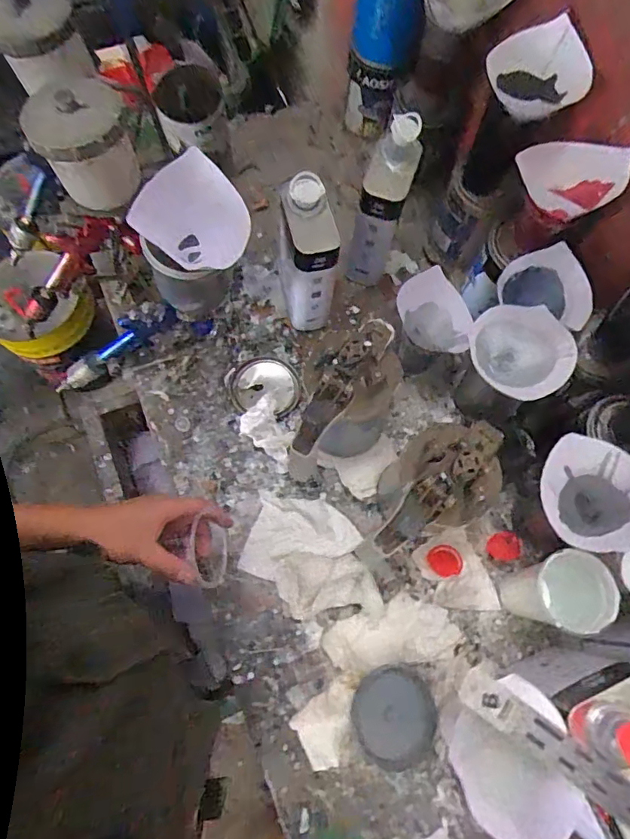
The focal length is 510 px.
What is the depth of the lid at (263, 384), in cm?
74.1
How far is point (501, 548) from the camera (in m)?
0.676
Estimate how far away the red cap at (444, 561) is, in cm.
66.6
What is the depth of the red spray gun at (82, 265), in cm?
75.2
